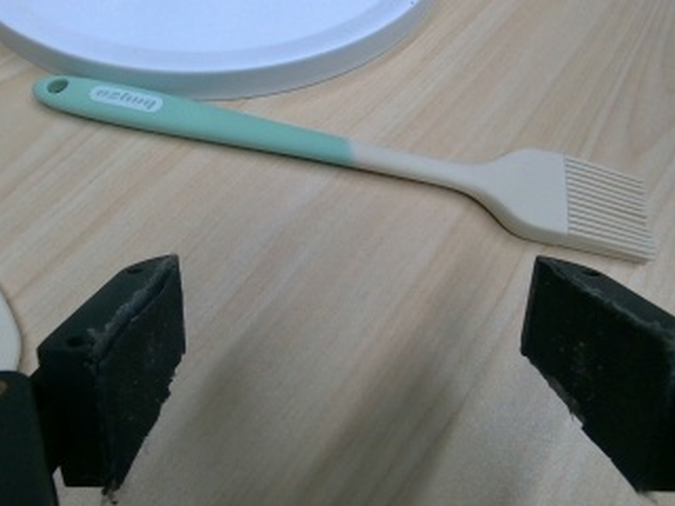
- the mint-and-cream silicone pastry brush at (342,159) depth value: 14.6 centimetres
- sensor-to-surface at (74,28) distance: 15.4 centimetres
- larger camera distance the surface at (441,239) or the surface at (279,439): the surface at (441,239)
- camera range to the surface at (365,334): 12.7 centimetres
- the surface at (441,239) ↔ the mint-and-cream silicone pastry brush at (342,159) distance: 4.0 centimetres
- the surface at (351,340) / the surface at (401,372) distance: 1.6 centimetres
- the surface at (150,410) distance from viewpoint: 7.7 centimetres
